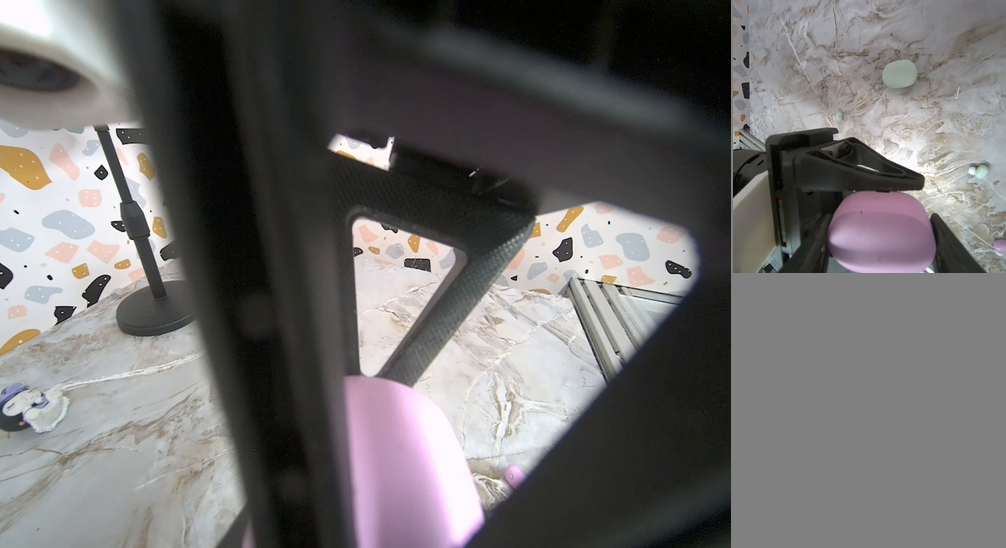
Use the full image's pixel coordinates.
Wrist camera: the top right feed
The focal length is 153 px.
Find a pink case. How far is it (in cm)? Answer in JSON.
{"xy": [881, 229], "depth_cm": 7.7}
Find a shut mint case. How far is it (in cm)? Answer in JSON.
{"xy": [899, 74], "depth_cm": 25.7}
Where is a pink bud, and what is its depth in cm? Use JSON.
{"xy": [1001, 246], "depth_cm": 24.3}
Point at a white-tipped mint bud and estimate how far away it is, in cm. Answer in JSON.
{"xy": [979, 172], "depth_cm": 23.8}
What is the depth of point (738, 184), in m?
0.136
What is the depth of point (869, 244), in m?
0.076
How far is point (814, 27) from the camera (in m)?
0.351
